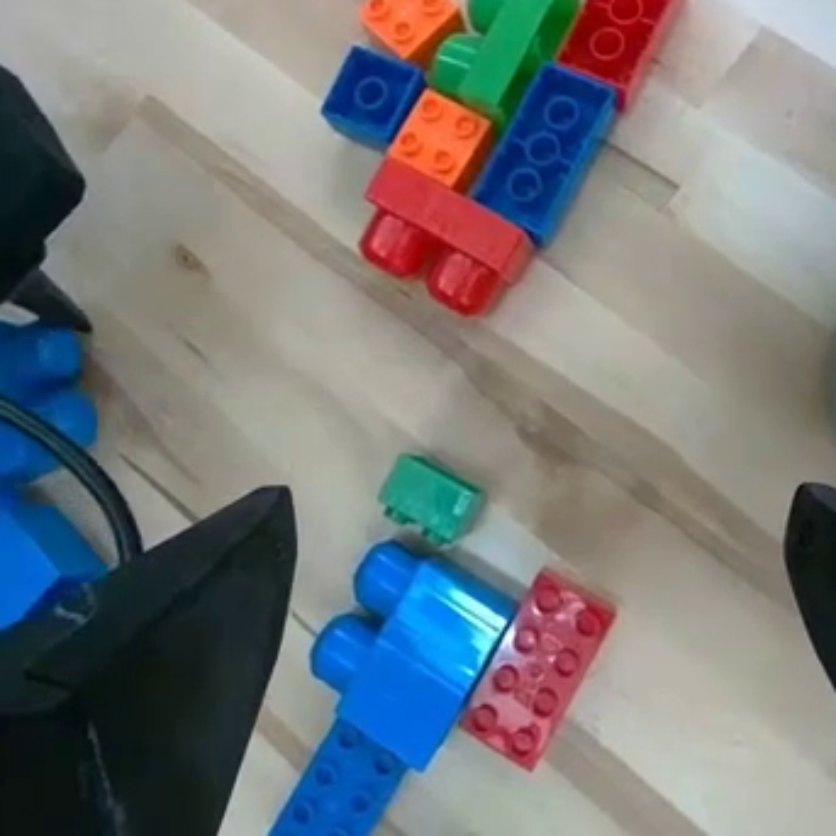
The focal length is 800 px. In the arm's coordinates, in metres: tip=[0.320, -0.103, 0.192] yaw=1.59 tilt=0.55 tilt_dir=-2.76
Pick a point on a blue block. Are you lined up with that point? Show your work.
Blue block: at (539, 166)
Spot straight below the gripper: (621, 516)
Gap right in the image ≈ -0.027 m
Gap up in the image ≈ 0.133 m
Image right, in the arm's axes = (cos(yaw), sin(yaw)) = (cos(1.59), sin(1.59)) = (-0.019, 1.000)
Image up, in the arm's axes = (-sin(yaw), cos(yaw)) = (-1.000, -0.019)
Move = gap right × image right + gap up × image up = -0.027 × (-0.019, 1.000) + 0.133 × (-1.000, -0.019) = (-0.132, -0.030) m
Goal = tip + move = (0.320, -0.103) + (-0.132, -0.030) = (0.188, -0.133) m
Distance to move = √((-0.132)² + (-0.030)²) = 0.135 m
Lined up (within 0.02 m)? 0.135 ≥ 0.02, so no
